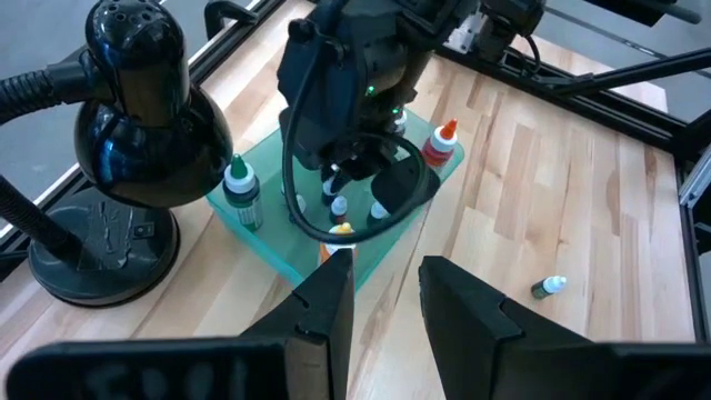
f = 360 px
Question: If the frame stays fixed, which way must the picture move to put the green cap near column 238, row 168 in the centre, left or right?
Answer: right

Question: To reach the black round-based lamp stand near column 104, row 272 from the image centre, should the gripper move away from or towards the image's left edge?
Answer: towards

